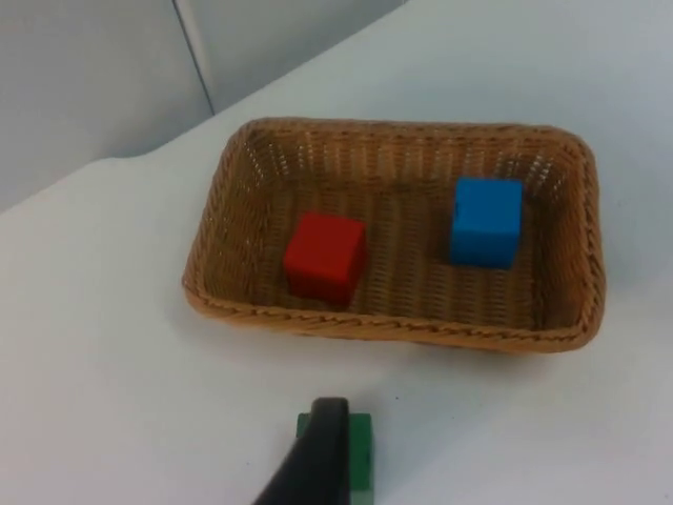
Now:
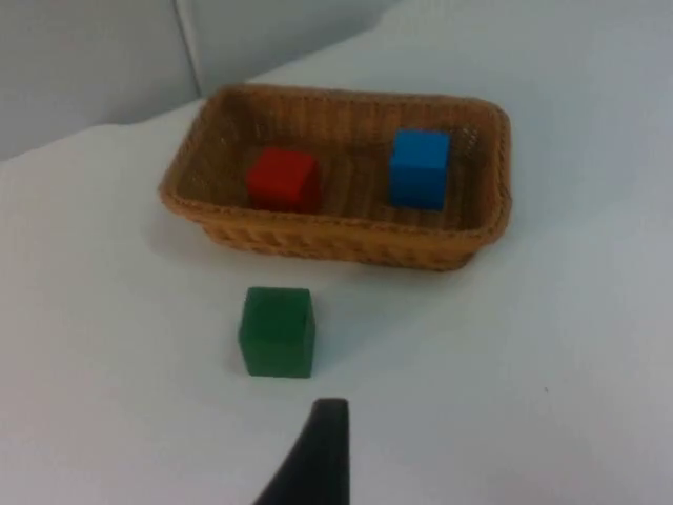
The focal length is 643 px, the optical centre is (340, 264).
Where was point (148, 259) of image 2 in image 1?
[177, 345]
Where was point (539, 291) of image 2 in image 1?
[636, 378]
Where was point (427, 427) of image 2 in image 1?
out of view
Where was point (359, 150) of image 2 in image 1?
[406, 187]
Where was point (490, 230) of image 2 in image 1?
[584, 328]
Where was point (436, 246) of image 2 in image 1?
[519, 349]
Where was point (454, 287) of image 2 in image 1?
[534, 374]
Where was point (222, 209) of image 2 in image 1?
[259, 309]
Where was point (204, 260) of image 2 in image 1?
[240, 344]
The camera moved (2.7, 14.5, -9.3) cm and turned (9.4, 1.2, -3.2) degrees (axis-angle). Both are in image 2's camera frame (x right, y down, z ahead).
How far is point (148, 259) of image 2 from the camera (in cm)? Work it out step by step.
Same point in image 1: (177, 345)
Lens distortion: small
Corrected for the turn = (177, 345) rotated by (-9.4, -1.2, 3.2) degrees = (149, 446)
Disparity in y = 446 - 259 = 187 px
Pixels from centre = 446 - 264 = 182 px
Depth = (focal length · move down - pixels from centre · move ahead) / disparity = (643 · 14.5 - 182 · (-9.3)) / 187 = (9323.5 - (-1692.6)) / 187 = 11016.1 / 187 = 58.9 cm
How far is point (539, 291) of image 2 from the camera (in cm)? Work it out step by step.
Same point in image 1: (636, 378)
Lens distortion: small
Corrected for the turn = (636, 378) rotated by (-9.4, -1.2, 3.2) degrees = (623, 506)
Disparity in y = 506 - 291 = 215 px
Pixels from centre = 506 - 264 = 242 px
Depth = (focal length · move down - pixels from centre · move ahead) / disparity = (643 · 14.5 - 242 · (-9.3)) / 215 = (9323.5 - (-2250.6)) / 215 = 11574.1 / 215 = 53.8 cm
